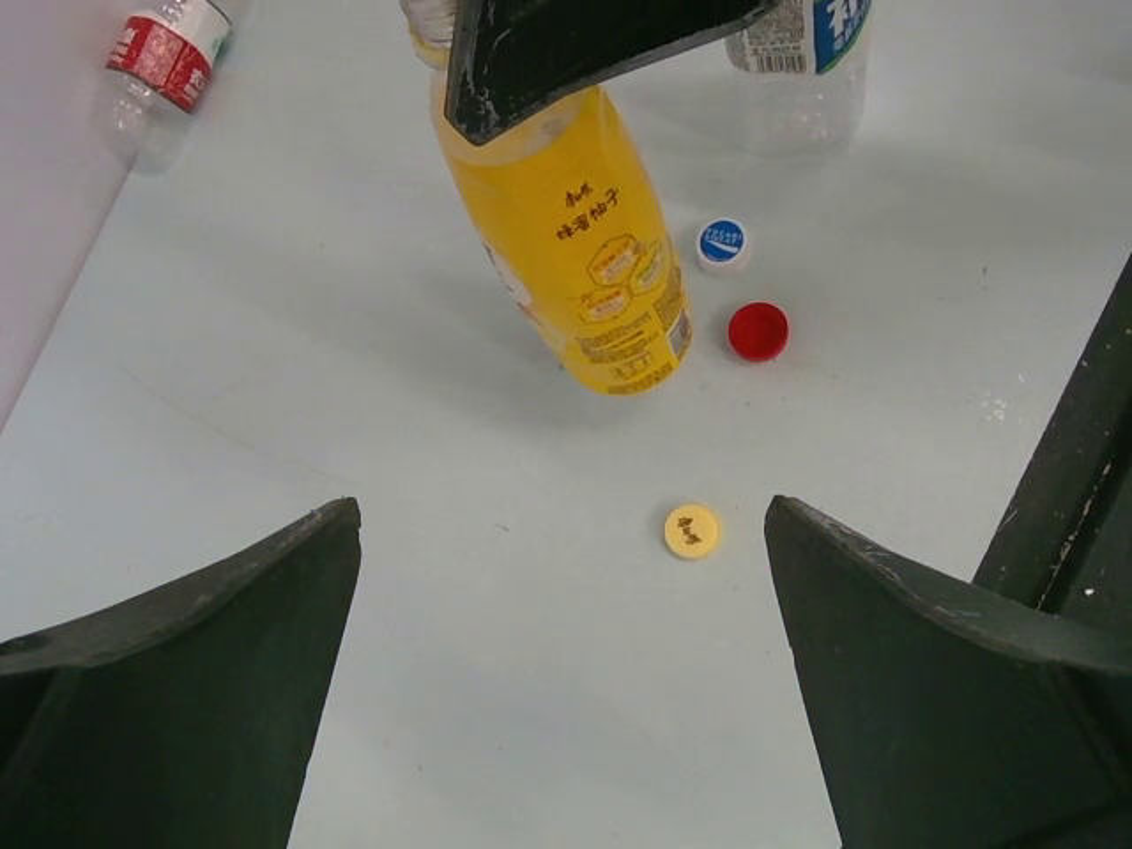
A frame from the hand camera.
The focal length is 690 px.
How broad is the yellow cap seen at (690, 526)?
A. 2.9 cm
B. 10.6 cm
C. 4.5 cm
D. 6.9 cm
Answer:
A
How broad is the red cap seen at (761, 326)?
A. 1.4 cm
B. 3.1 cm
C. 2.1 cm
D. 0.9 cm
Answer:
B
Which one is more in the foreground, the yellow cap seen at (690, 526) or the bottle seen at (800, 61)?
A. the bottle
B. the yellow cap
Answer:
A
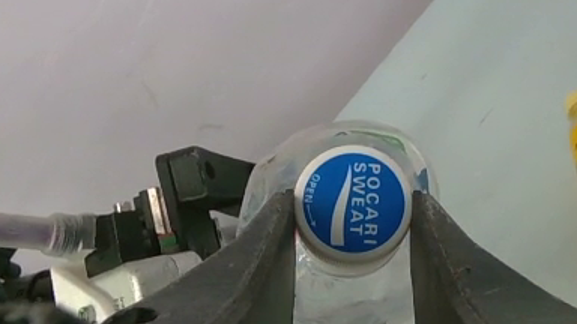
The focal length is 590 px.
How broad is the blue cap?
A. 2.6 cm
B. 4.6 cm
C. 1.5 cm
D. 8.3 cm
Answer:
A
